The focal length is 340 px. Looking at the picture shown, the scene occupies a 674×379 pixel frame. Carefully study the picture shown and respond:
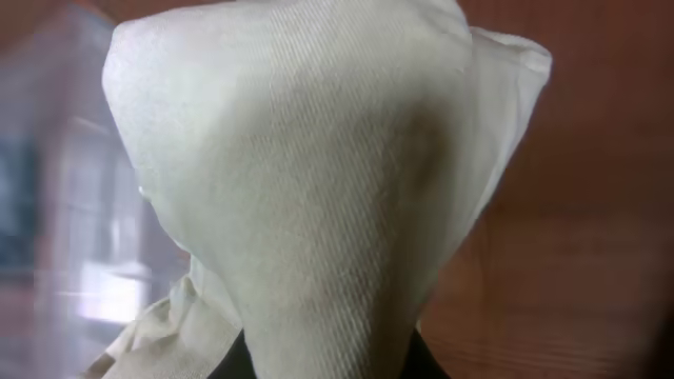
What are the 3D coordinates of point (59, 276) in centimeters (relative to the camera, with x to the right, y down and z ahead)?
(-35.9, 11.5, 44.2)

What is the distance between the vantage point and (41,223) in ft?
1.587

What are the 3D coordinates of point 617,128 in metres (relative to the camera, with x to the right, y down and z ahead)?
(0.157, -0.033, 0.188)

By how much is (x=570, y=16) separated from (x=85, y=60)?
575 mm

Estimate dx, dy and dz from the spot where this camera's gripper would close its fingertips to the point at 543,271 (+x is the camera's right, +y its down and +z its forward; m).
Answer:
(0.121, 0.013, 0.100)

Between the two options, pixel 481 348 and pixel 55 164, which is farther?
pixel 55 164

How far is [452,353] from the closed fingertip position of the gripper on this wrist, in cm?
15.4

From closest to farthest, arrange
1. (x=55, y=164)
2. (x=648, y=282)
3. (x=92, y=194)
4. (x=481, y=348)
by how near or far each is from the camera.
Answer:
1. (x=648, y=282)
2. (x=481, y=348)
3. (x=92, y=194)
4. (x=55, y=164)

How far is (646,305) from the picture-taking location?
0.565 feet

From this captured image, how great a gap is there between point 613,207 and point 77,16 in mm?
621

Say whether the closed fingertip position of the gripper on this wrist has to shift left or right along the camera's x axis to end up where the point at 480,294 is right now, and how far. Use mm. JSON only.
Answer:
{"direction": "right", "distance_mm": 90}

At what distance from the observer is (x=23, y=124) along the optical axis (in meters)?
0.554

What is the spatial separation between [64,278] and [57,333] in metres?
0.067

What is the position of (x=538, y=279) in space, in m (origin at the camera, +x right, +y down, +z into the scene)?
(0.118, 0.053, 0.195)

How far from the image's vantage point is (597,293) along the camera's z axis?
182 mm

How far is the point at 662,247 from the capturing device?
172mm

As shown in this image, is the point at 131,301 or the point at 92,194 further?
the point at 92,194

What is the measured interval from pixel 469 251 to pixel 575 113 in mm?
102

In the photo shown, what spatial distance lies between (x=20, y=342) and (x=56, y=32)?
17.21 inches

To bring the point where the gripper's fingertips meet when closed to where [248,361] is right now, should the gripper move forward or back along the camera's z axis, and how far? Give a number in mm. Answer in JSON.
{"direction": "back", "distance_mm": 35}

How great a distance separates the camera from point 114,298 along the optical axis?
380 mm

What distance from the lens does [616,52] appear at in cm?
19.2

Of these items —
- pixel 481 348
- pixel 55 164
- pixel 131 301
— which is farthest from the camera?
pixel 55 164

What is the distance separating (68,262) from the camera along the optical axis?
437 mm

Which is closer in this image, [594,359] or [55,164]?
[594,359]

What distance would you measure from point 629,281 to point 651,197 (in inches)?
1.79

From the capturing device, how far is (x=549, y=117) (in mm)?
204
